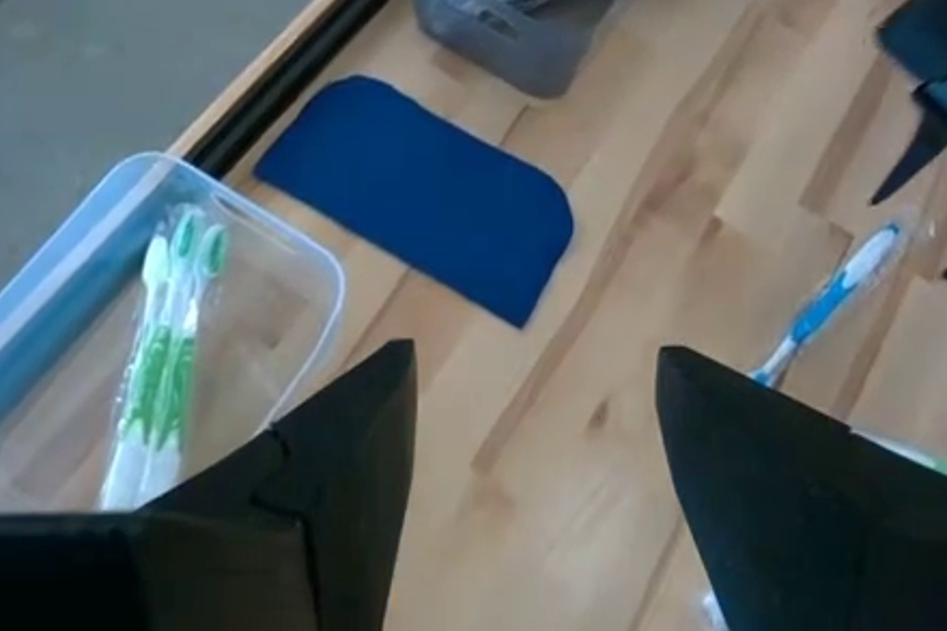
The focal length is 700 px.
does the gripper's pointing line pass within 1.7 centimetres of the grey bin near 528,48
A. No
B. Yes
A
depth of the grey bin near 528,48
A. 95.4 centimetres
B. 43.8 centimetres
B
